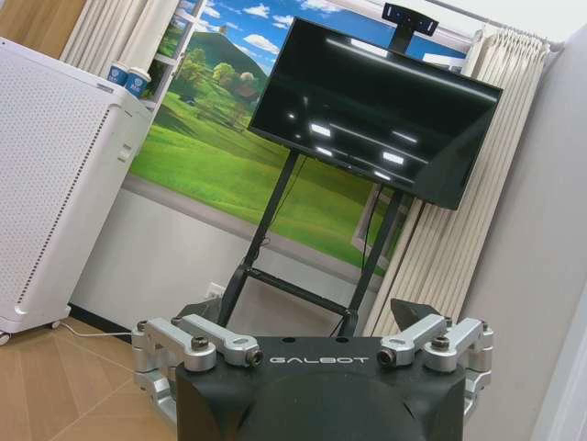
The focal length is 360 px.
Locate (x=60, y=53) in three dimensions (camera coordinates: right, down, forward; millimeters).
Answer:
(-1097, -821, 1719)

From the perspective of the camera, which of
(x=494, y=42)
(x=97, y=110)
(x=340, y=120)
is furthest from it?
(x=494, y=42)

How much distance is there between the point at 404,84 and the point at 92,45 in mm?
1484

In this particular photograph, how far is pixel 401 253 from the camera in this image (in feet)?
5.294

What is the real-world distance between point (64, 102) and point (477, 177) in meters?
1.753

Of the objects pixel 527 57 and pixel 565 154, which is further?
pixel 527 57

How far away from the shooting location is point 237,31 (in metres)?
1.855

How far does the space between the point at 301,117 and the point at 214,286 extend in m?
0.899

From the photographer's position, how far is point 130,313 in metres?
1.772

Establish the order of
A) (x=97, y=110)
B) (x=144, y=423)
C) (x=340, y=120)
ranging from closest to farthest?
(x=144, y=423) < (x=97, y=110) < (x=340, y=120)

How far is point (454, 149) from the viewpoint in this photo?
1.505 metres

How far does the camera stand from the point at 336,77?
1.563 meters

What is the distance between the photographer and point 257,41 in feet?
6.062

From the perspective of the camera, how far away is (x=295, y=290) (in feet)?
4.804

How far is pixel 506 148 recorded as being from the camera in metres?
1.633

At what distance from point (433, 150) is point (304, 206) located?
25.00 inches

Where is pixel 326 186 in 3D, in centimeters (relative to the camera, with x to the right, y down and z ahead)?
(18.7, -18.1, 177.9)

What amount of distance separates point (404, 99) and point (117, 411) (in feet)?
5.346

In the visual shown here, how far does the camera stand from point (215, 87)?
183.8cm

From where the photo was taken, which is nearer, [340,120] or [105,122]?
[105,122]

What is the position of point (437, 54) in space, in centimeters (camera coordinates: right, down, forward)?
(75.3, -85.5, 180.1)

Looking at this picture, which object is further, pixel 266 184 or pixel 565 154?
pixel 266 184

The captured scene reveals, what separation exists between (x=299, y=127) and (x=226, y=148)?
0.446 metres
